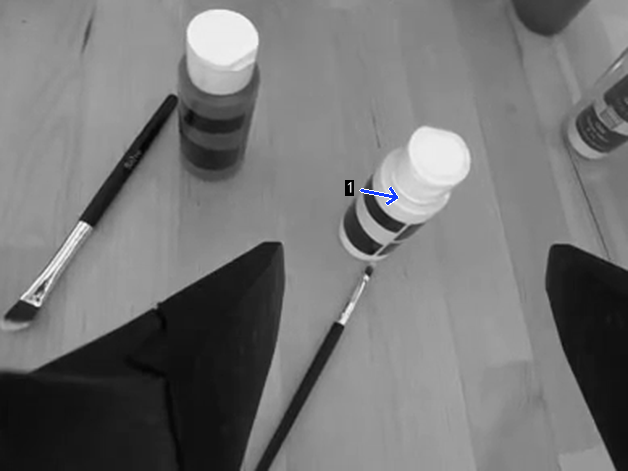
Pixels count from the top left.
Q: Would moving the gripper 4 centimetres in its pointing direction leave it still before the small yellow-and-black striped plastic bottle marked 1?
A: yes
